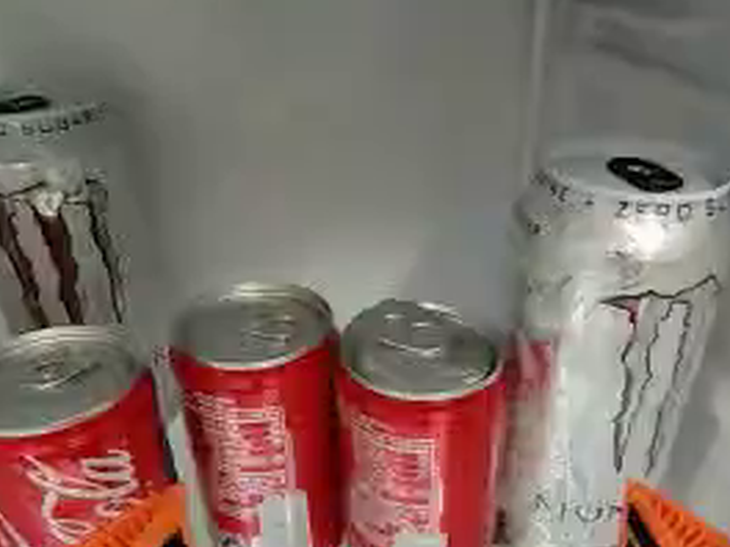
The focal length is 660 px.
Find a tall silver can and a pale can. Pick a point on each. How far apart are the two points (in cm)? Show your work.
Tall silver can: pixel (623, 219), depth ≈ 17.9 cm
Pale can: pixel (418, 379), depth ≈ 19.7 cm
Gap in the image plane ≈ 7.0 cm
Depth gap = 19.7 - 17.9 = 1.8 cm
Distance = √(gap in the image plane² + depth gap²) = √(7.0² + 1.8²) = 7.2 cm
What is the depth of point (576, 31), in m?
0.301
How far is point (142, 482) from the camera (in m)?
0.203
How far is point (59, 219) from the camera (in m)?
0.250
